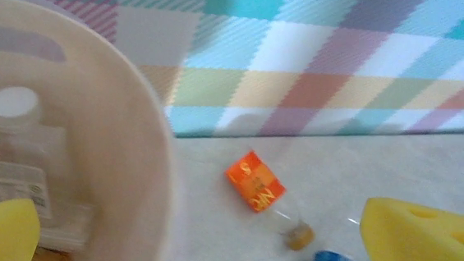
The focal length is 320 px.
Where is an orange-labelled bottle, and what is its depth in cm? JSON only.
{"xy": [256, 181], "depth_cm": 46.2}
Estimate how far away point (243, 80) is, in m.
0.454
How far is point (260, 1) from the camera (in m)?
0.345
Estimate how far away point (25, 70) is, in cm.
26.5
